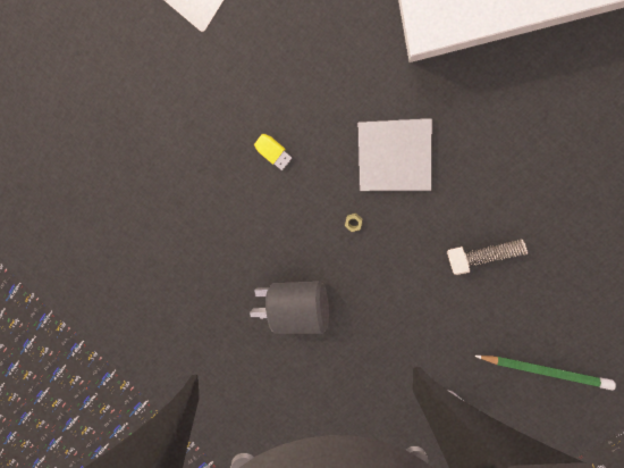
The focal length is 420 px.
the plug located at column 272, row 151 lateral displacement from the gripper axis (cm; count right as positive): -1.1
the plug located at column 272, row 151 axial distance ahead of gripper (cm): 21.9
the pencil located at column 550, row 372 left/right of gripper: right
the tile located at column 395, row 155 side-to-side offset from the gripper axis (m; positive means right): 0.084
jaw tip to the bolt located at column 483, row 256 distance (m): 0.227
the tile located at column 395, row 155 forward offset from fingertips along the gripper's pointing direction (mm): 191
